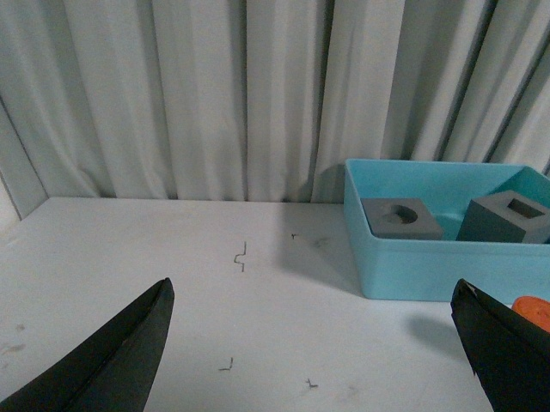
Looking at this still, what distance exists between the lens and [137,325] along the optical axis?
0.256 feet

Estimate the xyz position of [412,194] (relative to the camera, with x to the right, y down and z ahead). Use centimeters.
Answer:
(24.6, -3.0, 60.9)

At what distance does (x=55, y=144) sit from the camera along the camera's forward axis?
1.911 ft

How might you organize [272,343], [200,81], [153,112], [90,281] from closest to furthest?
[272,343], [90,281], [200,81], [153,112]

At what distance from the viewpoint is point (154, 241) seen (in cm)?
54.7

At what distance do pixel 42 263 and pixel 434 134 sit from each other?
2.127 feet

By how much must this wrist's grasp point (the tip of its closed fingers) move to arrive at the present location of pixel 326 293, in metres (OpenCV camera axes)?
(0.061, 0.088, 0.356)

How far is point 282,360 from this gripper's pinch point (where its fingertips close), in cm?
30.3

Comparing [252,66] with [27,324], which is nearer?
[27,324]

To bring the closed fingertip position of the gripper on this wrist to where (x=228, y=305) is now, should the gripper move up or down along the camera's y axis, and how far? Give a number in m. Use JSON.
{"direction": "down", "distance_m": 0.100}

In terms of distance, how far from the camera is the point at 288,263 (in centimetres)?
50.7

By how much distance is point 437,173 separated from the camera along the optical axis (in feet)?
1.93

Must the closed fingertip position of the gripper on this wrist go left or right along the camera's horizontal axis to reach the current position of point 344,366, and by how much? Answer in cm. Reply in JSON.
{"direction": "right", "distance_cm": 6.5}

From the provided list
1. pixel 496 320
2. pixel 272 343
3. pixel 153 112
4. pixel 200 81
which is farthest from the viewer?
pixel 153 112

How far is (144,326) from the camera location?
0.08 metres

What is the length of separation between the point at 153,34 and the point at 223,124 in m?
0.16

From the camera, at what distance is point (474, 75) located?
523 mm

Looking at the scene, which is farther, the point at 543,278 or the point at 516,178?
the point at 516,178

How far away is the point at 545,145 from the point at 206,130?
575 mm

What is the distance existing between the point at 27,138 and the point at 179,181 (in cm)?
26.3

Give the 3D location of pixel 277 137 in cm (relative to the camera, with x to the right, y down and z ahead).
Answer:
(0.4, -12.2, 57.3)

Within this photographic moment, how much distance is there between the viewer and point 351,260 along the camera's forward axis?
0.51m

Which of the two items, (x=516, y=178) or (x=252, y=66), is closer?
(x=252, y=66)

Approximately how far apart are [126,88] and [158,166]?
0.15 meters

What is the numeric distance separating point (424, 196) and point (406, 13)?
11.66 inches

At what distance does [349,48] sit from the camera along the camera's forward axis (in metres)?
0.48

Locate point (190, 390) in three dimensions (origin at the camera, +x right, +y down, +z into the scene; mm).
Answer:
(-84, 179, 340)
